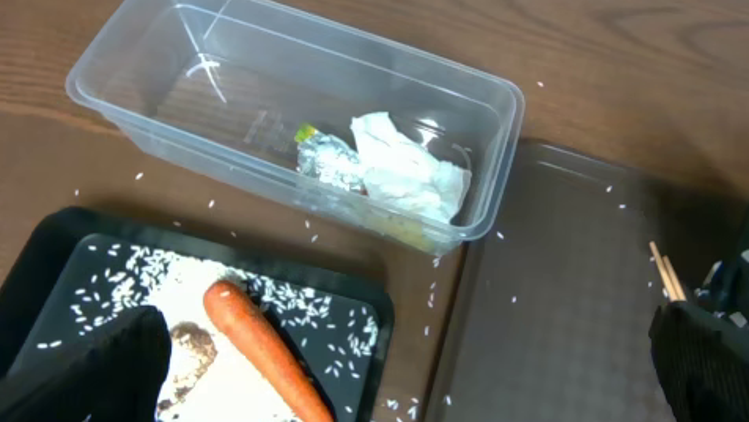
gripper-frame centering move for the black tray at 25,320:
28 cm left; 20 cm down
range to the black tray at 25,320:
37 cm
